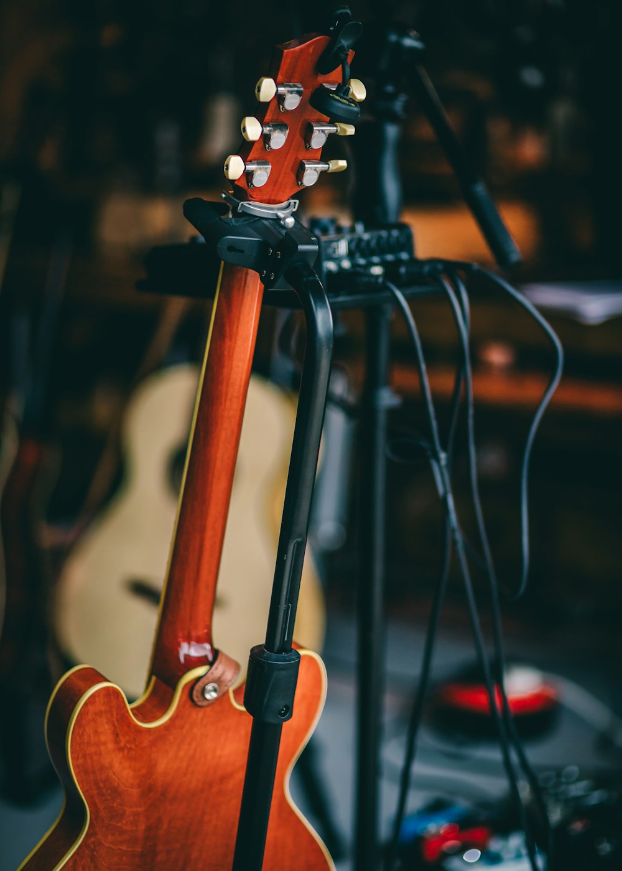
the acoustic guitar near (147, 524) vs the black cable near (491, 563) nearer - The black cable
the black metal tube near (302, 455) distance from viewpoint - 40 inches
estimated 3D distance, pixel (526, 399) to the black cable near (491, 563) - 40 inches
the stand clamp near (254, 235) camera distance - 41 inches
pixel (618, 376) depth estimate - 87 inches
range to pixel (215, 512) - 45 inches
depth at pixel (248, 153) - 41 inches
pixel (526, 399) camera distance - 86 inches
